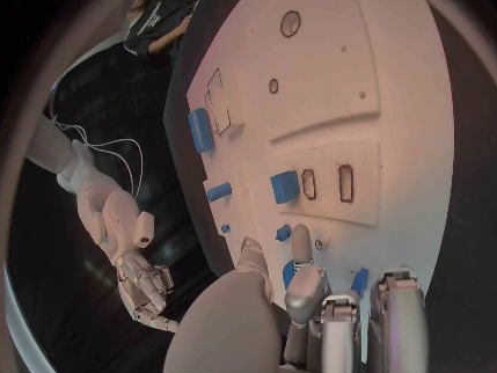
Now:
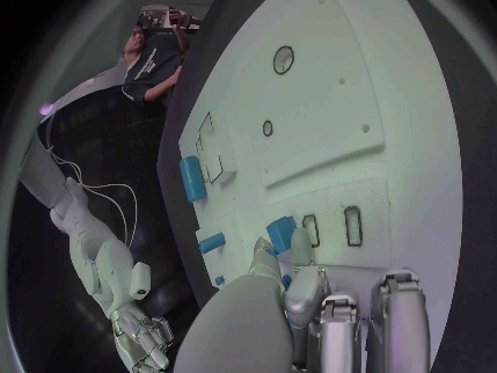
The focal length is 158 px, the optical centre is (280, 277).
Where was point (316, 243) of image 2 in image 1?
[313, 196]
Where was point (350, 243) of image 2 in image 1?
[342, 199]
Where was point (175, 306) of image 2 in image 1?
[182, 256]
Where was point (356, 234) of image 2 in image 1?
[349, 191]
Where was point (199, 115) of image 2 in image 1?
[208, 69]
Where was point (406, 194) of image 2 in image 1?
[397, 160]
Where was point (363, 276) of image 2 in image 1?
[352, 230]
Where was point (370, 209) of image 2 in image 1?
[361, 169]
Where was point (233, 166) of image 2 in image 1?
[241, 119]
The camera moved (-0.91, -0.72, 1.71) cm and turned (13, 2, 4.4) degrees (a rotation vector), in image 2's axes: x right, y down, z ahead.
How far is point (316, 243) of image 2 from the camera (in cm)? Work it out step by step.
Match in image 1: (313, 196)
Lens distortion: too large to triangulate
Depth by eye ≈ 13.0 cm
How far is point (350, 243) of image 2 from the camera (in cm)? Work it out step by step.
Match in image 1: (342, 199)
Lens distortion: too large to triangulate
Depth by eye ≈ 11.2 cm
